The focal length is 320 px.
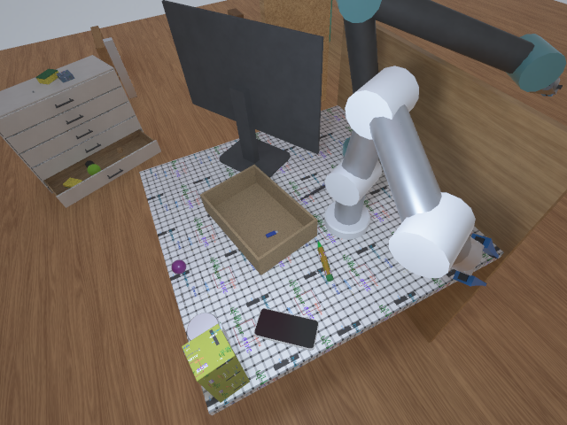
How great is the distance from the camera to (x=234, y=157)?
1163mm

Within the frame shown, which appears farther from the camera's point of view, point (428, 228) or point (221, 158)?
point (221, 158)

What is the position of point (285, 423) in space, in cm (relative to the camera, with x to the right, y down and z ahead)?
(0.9, 82.2, 125.4)

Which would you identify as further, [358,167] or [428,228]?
[358,167]

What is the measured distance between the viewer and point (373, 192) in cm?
103.0

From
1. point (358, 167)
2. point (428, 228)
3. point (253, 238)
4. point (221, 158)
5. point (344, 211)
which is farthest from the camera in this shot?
point (221, 158)

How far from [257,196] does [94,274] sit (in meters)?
1.22

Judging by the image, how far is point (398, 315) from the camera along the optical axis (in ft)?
4.92

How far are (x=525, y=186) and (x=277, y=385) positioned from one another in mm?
1143

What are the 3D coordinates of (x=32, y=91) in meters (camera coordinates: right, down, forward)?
(-1.469, -0.708, 1.886)

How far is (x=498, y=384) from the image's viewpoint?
1.30 metres

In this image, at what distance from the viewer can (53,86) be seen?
1925 mm

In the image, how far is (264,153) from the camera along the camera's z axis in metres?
1.17

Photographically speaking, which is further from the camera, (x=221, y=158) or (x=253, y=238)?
(x=221, y=158)

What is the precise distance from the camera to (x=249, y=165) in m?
1.13

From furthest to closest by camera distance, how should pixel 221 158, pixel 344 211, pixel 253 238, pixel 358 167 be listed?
pixel 221 158 > pixel 253 238 > pixel 344 211 > pixel 358 167

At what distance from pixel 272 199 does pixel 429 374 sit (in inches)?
39.61

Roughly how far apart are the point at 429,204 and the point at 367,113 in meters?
0.21

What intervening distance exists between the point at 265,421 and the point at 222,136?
1.87 m

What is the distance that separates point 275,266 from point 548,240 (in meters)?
1.66

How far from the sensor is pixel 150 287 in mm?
1665

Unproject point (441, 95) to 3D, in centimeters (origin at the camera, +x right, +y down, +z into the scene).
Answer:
(42.3, -31.4, 86.2)

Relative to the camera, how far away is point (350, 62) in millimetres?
889
